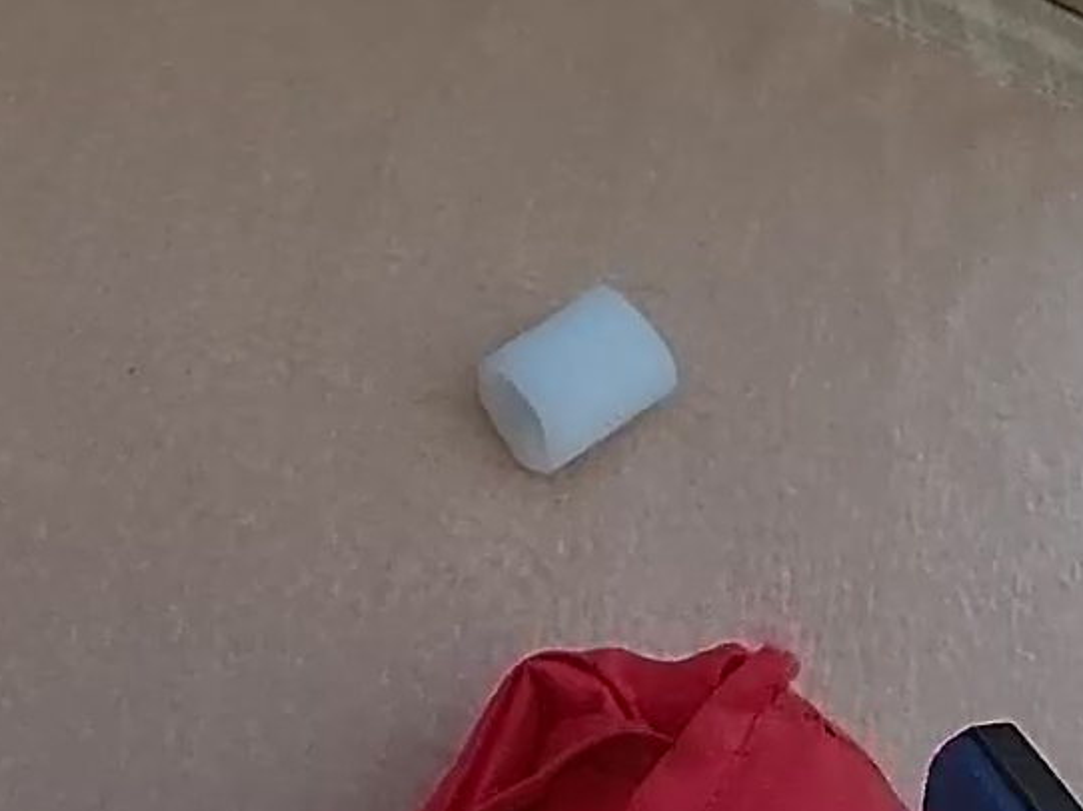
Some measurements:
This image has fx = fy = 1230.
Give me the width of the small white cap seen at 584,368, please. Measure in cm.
2.1 cm
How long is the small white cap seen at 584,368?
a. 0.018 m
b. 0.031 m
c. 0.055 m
b
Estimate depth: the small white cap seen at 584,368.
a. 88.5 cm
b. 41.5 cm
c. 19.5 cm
c
